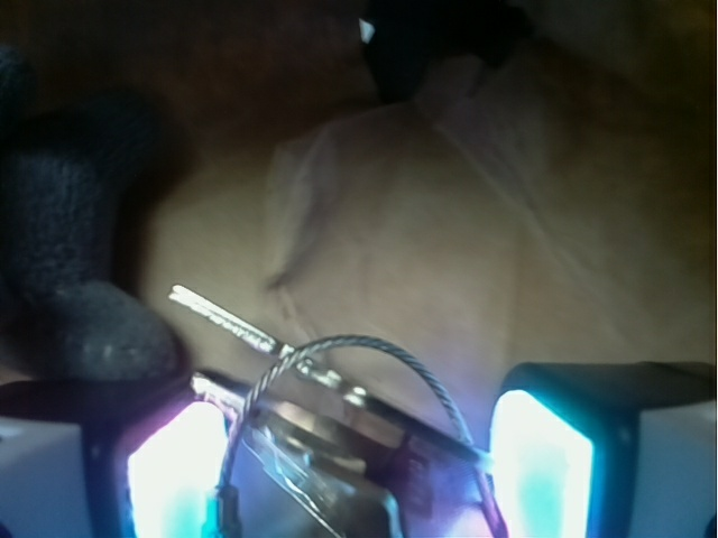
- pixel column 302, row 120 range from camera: 8.6cm
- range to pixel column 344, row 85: 8.6cm
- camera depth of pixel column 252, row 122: 8.5cm
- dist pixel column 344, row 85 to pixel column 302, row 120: 1.3cm
